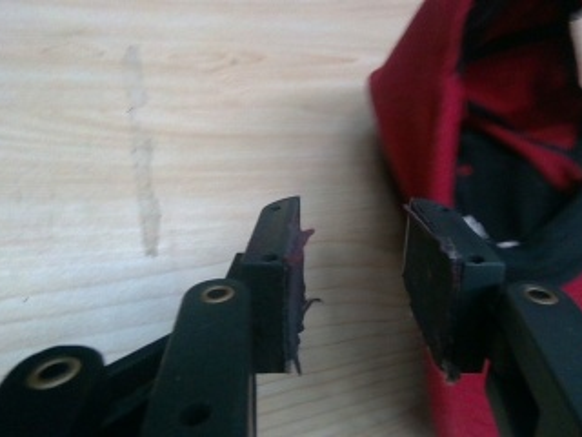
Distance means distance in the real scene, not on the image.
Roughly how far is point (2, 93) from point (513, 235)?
282mm

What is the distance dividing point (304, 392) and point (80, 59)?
22.0 centimetres

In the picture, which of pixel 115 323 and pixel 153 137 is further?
pixel 153 137

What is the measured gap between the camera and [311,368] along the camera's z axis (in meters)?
0.167

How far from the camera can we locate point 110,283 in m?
0.171

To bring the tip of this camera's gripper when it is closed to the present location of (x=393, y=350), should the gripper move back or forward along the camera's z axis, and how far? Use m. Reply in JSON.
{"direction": "forward", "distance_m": 0.067}

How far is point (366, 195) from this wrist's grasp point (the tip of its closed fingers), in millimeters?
117

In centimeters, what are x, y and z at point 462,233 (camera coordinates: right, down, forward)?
(3.7, 0.3, 8.3)

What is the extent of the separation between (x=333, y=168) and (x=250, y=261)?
0.159 metres

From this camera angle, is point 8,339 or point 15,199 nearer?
point 8,339

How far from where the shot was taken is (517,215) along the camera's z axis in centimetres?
21.6

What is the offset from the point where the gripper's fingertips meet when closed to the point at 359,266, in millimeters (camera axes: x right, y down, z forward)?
(17, 22, 87)

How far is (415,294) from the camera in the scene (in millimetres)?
94

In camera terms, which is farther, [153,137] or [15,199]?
[153,137]

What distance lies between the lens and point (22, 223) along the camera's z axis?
0.178 meters

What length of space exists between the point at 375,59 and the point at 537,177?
0.484ft

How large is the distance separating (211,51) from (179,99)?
0.051 meters

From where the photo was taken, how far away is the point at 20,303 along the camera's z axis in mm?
160

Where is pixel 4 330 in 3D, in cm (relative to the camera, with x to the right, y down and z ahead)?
(-10.7, 4.2, 15.4)

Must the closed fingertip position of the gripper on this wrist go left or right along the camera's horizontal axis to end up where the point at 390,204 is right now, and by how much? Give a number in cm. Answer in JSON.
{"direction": "right", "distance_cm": 3.9}

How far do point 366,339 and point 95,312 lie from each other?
0.377 feet

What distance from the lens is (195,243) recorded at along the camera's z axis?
0.188 metres

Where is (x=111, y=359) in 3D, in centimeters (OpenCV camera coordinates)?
(-6.8, 5.4, 15.5)

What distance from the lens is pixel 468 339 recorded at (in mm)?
76

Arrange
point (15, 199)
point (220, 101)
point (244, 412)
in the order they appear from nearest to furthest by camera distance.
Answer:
point (244, 412)
point (15, 199)
point (220, 101)

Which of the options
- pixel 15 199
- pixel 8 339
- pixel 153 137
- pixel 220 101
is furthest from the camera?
pixel 220 101

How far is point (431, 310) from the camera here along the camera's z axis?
0.084 meters
